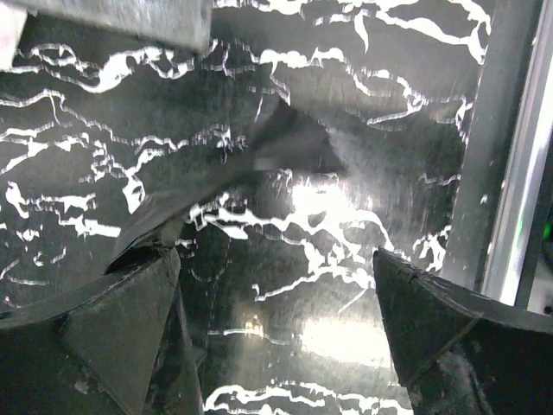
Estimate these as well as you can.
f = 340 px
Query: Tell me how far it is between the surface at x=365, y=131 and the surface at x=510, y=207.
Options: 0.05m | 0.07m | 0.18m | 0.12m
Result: 0.12m
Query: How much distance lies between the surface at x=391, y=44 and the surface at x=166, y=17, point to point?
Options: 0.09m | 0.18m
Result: 0.18m
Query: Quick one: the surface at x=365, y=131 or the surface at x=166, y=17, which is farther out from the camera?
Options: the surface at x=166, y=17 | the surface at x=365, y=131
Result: the surface at x=365, y=131
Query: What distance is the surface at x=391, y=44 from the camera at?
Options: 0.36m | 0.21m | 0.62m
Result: 0.21m
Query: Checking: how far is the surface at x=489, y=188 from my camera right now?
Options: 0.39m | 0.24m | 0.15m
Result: 0.24m
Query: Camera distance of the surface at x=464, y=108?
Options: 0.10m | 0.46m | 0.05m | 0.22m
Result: 0.22m
